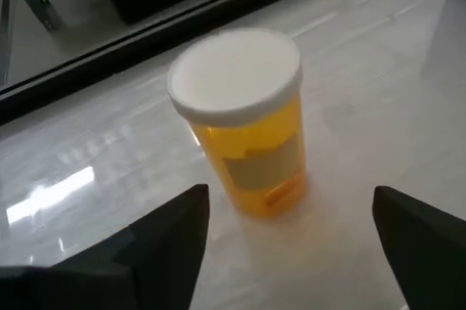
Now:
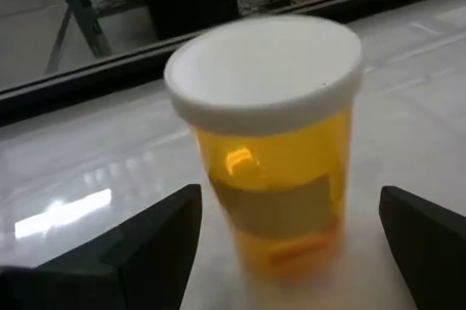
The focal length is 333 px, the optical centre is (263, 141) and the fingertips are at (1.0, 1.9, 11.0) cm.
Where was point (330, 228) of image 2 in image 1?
[298, 171]
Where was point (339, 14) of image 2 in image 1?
out of view
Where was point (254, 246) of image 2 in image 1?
[250, 196]
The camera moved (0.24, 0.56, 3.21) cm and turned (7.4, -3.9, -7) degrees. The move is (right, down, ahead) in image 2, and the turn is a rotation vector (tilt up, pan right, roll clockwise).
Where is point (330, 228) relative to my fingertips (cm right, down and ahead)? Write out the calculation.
Same point in image 1: (298, 171)
Lens distortion: small, but the parallax is too slight for a reliable depth
Depth by eye: about 10.0 cm
Right of the camera = (x - centre x) * depth / focal length = (330 - 263) * 10.0 / 333 = 2.0 cm
Down from the camera = (y - centre y) * depth / focal length = (228 - 141) * 10.0 / 333 = 2.6 cm
From the fingertips = (right, down, depth) - fingertips = (2.0, 2.6, 10.0) - (1.0, 1.9, 11.0) = (1.0, 0.7, -1.0) cm
Would the fingertips close on that exact spot? yes
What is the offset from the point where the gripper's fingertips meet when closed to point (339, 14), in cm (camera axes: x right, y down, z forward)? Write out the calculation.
Same point in image 1: out of view, so can't triangulate
Depth by eye: about 25.0 cm
Right of the camera = (x - centre x) * depth / focal length = (339 - 263) * 25.0 / 333 = 5.7 cm
Down from the camera = (y - centre y) * depth / focal length = (14 - 141) * 25.0 / 333 = -9.5 cm
From the fingertips = (right, down, depth) - fingertips = (5.7, -9.5, 25.0) - (1.0, 1.9, 11.0) = (4.7, -11.4, 14.0) cm
Would the fingertips close on that exact spot? no
